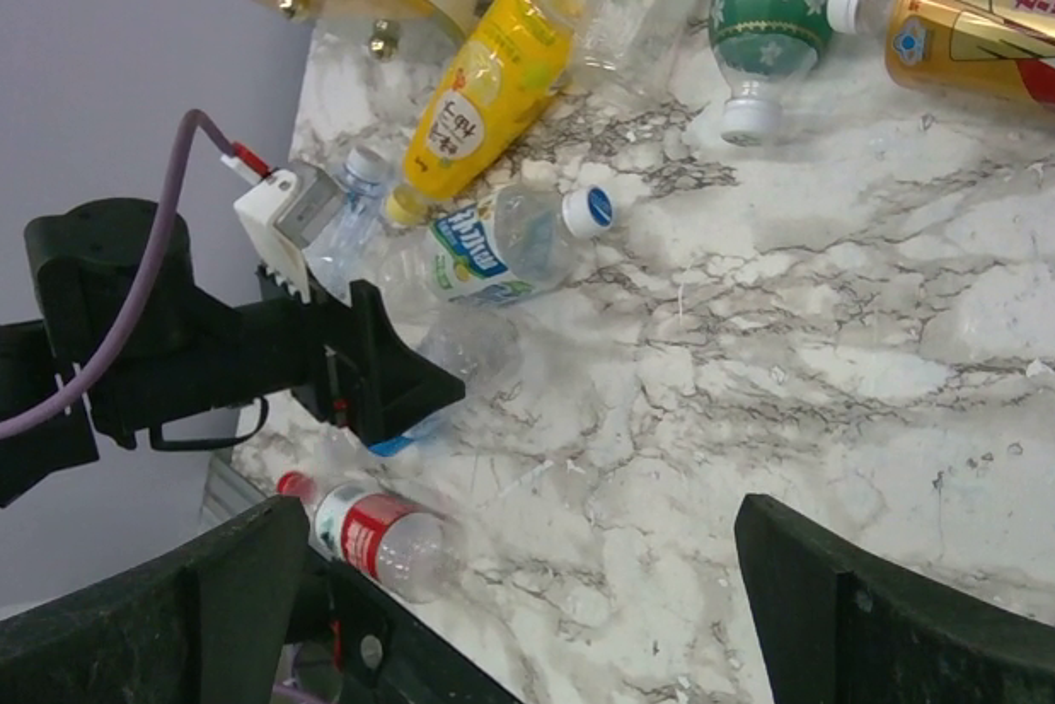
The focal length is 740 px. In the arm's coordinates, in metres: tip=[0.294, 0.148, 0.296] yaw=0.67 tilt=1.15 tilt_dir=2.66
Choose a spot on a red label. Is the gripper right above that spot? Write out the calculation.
Red label: pixel (372, 515)
Going straight down, the gripper lands at: (927, 496)
Offset right in the image ≈ -0.379 m
Offset up in the image ≈ -0.013 m
Image right, in the arm's axes = (cos(yaw), sin(yaw)) = (cos(0.67), sin(0.67)) = (0.784, 0.621)
Image up, in the arm's axes = (-sin(yaw), cos(yaw)) = (-0.621, 0.784)
Move = offset right × image right + offset up × image up = -0.379 × (0.784, 0.621) + (-0.013) × (-0.621, 0.784) = (-0.289, -0.246) m
Target = tip + move = (0.294, 0.148) + (-0.289, -0.246) = (0.005, -0.098) m
Distance to move = √((-0.289)² + (-0.246)²) = 0.380 m
Lined up (within 0.02 m)? 0.380 ≥ 0.02, so no
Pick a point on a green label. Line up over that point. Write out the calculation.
Green label: pixel (783, 33)
Going straight down, the gripper lands at: (927, 496)
Offset right in the image ≈ -0.037 m
Offset up in the image ≈ 0.228 m
Image right, in the arm's axes = (cos(yaw), sin(yaw)) = (cos(0.67), sin(0.67)) = (0.784, 0.621)
Image up, in the arm's axes = (-sin(yaw), cos(yaw)) = (-0.621, 0.784)
Move = offset right × image right + offset up × image up = -0.037 × (0.784, 0.621) + 0.228 × (-0.621, 0.784) = (-0.171, 0.156) m
Target = tip + move = (0.294, 0.148) + (-0.171, 0.156) = (0.123, 0.304) m
Distance to move = √((-0.171)² + 0.156²) = 0.231 m
Lined up already (within 0.02 m)? 0.231 ≥ 0.02, so no
